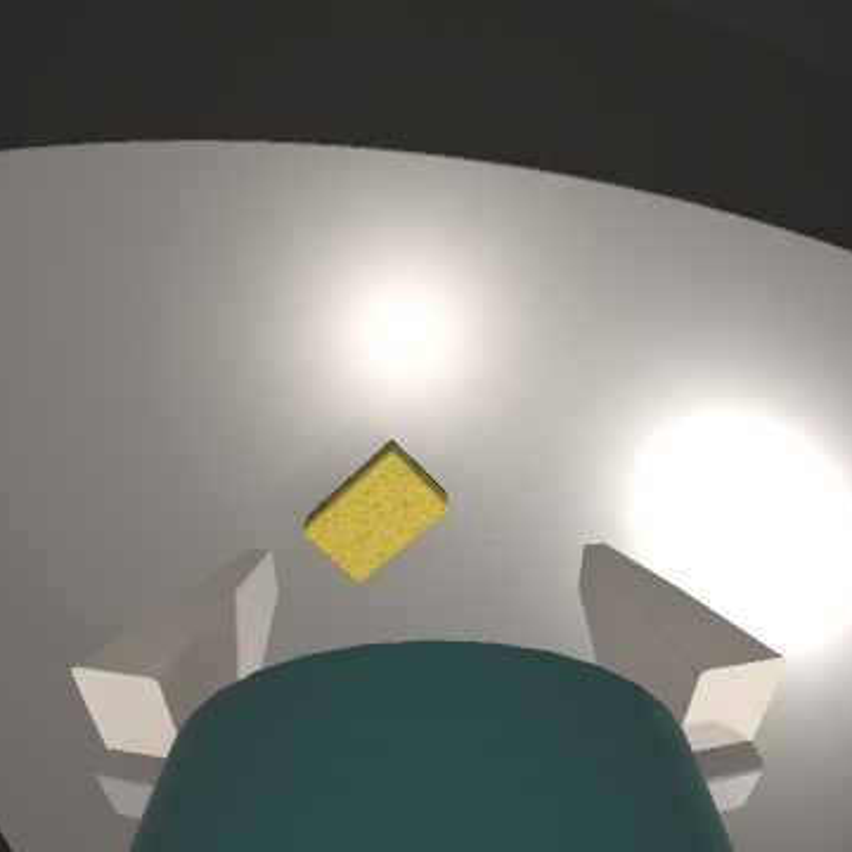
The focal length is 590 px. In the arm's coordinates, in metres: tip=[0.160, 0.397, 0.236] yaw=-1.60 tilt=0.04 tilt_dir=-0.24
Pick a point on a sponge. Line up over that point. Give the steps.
Sponge: pixel (375, 512)
Where the gripper would land: (420, 346)
Offset right in the image: about -0.034 m
Offset up in the image: about -0.108 m
Image right, in the arm's axes = (cos(yaw), sin(yaw)) = (cos(-1.60), sin(-1.60)) = (-0.029, -1.000)
Image up, in the arm's axes = (-sin(yaw), cos(yaw)) = (1.000, -0.029)
Move = offset right * image right + offset up * image up = -0.034 * (-0.029, -1.000) + (-0.108) * (1.000, -0.029) = (-0.107, 0.037) m
Goal = tip + move = (0.160, 0.397) + (-0.107, 0.037) = (0.053, 0.434) m
Length of the move = sqrt((-0.107)^2 + 0.037^2) = 0.113 m
Lined up to begin with (within 0.02 m)? 0.113 >= 0.02, so no
